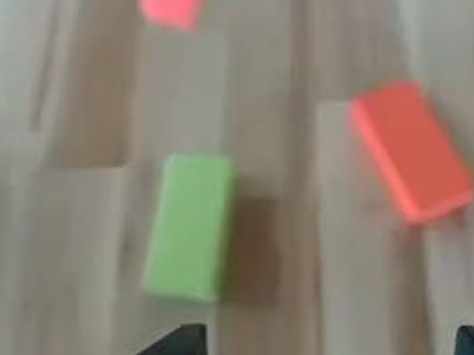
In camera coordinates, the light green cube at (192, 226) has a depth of 24.3 centimeters.
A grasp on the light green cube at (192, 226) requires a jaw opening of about 3.0 centimeters.
